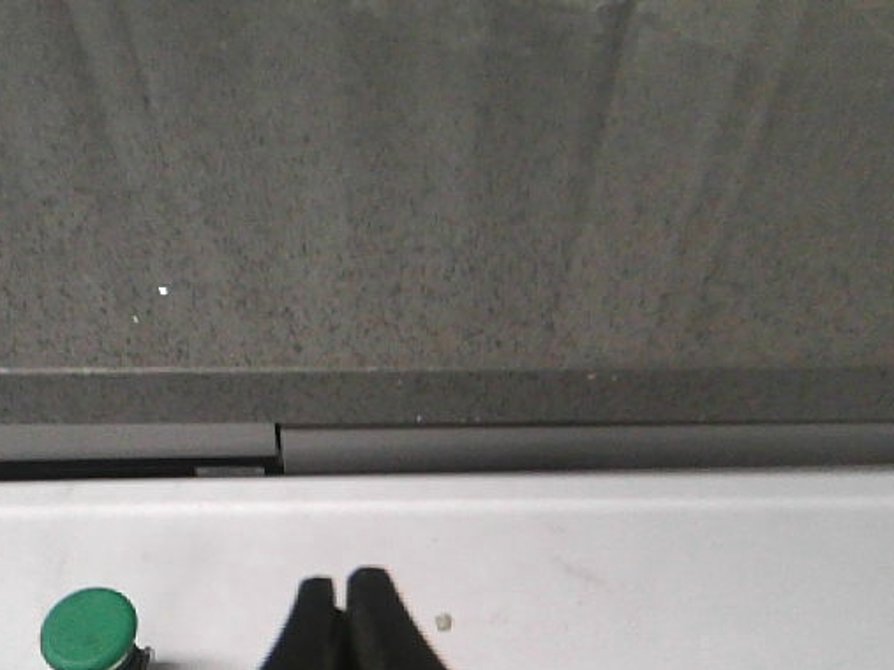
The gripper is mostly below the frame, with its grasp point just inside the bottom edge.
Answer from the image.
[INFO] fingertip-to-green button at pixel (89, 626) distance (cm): 26.3
